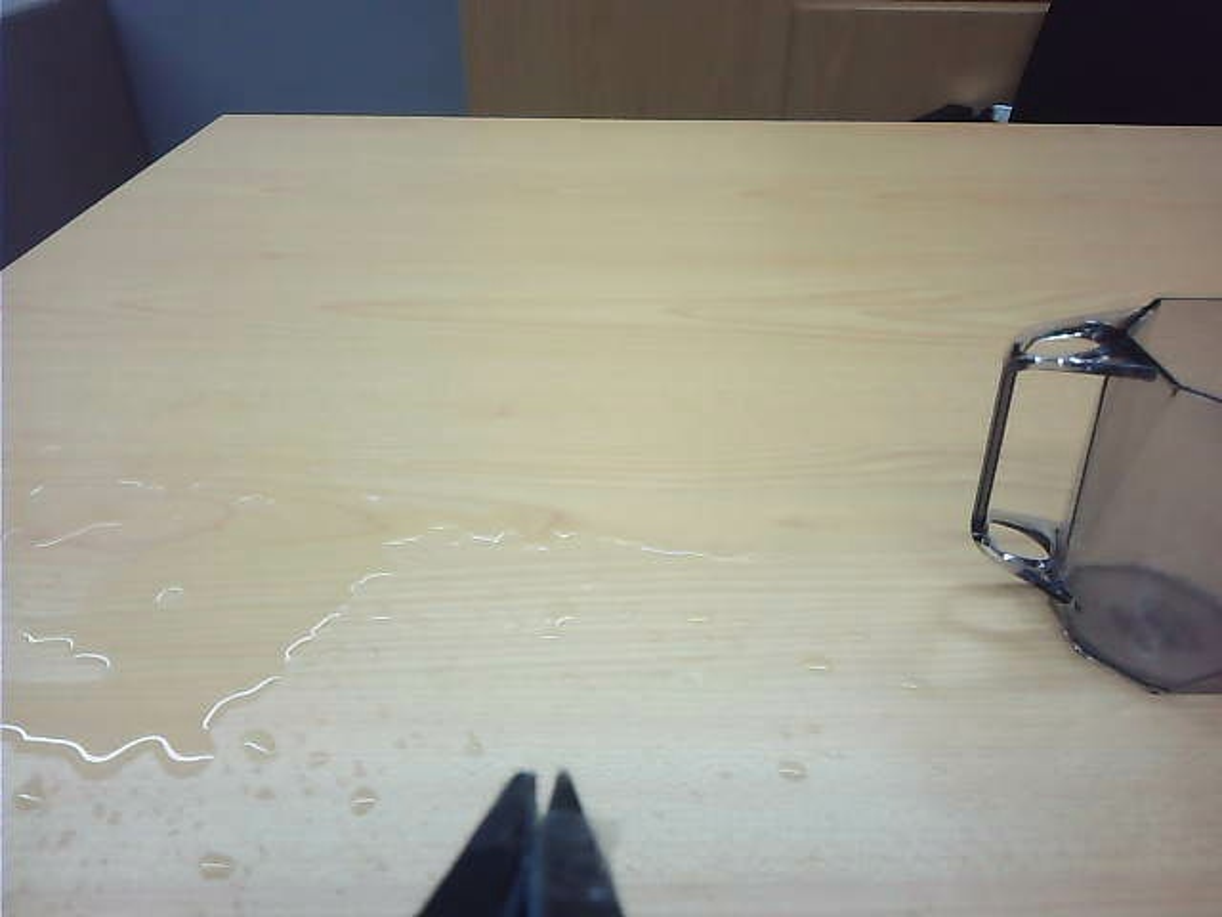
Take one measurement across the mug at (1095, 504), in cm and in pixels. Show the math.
Actual size ≈ 11.0 cm
Endpoints: (1095, 318), (1095, 661)
Apparent size = 661 - 318 = 343 px
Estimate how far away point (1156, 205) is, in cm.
65.0
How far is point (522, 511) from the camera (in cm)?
34.4
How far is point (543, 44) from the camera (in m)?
1.350
